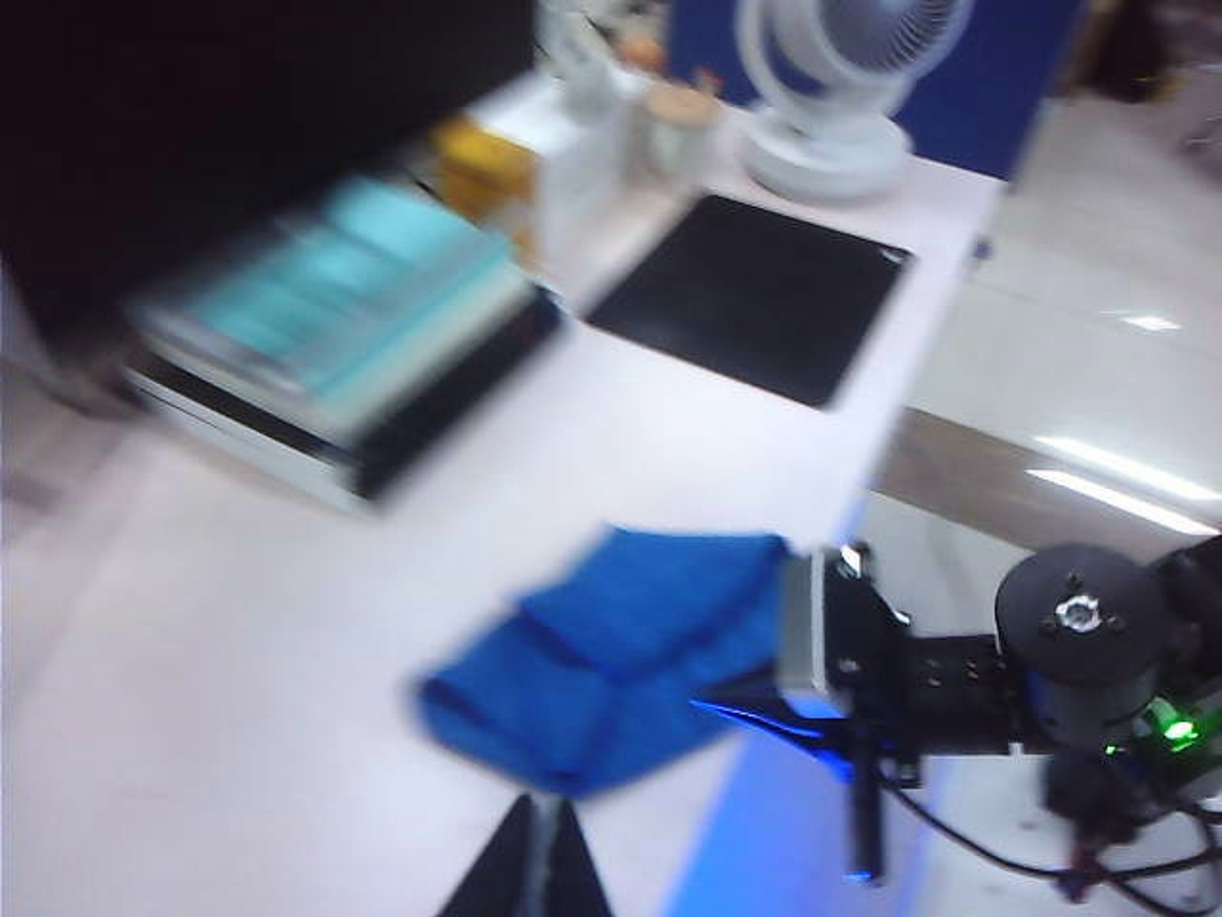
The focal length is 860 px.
Planning a pinch grasp on the rag: how wide is it? Use cm. Tell me briefly.
Answer: Approximately 13.9 centimetres.
Give me the depth of the fan. Use cm. Answer in a sentence.
Answer: It's 100.3 centimetres away.
Give me the longest visible dimension of the rag. Use cm. Tell me briefly.
Answer: Maybe 25.7 centimetres.
In terms of distance to the camera, which is greater: the black mat or the rag? Answer in a sentence.
Answer: That's the black mat.
Find the real distance, not the image one, between the rag at (611, 650) and the black mat at (755, 287). Use cm. Tell me briefly.
Answer: Roughly 49.2 centimetres.
